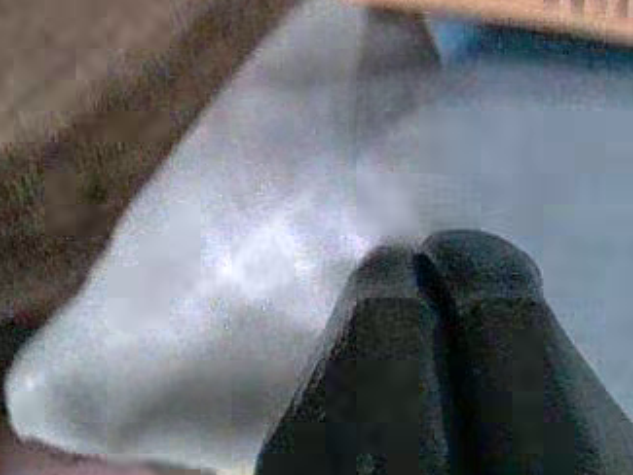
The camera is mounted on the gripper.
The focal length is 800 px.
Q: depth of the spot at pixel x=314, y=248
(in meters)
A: 0.117 meters
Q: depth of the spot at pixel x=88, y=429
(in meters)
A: 0.135 meters
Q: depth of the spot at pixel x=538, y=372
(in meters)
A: 0.069 meters
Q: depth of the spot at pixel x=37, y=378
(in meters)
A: 0.139 meters
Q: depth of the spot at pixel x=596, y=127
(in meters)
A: 0.116 meters
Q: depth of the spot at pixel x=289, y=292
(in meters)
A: 0.118 meters
